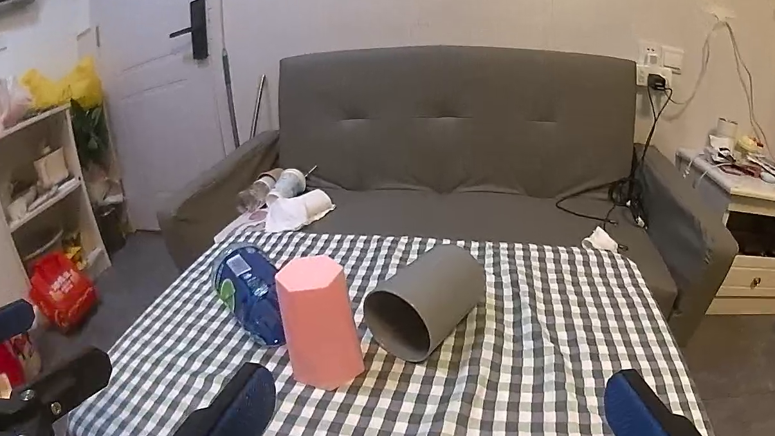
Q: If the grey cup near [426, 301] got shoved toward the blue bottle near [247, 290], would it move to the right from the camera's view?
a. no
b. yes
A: a
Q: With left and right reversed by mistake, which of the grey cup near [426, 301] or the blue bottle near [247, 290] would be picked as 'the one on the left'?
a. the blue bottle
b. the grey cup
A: b
